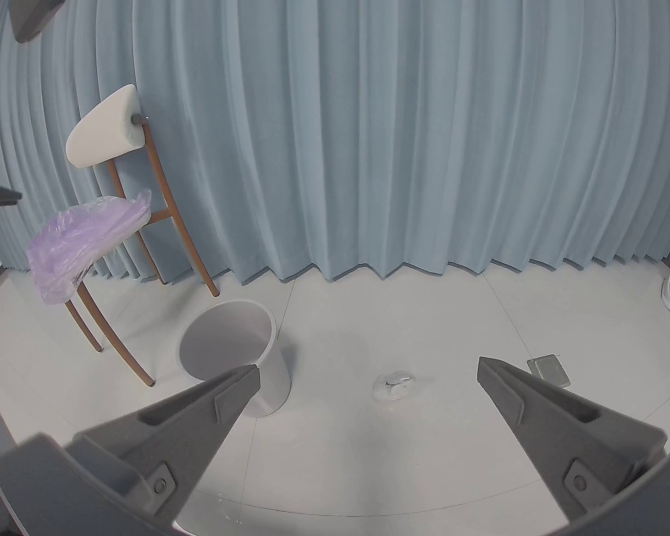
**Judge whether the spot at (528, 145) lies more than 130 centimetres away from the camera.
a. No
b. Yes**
a

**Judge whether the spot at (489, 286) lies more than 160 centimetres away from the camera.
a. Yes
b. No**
b

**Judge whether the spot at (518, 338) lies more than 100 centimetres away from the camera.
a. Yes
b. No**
b

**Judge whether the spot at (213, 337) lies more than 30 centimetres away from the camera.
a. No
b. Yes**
b

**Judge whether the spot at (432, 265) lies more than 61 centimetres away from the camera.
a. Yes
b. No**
a

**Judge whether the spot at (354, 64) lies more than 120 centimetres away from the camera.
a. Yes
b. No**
b

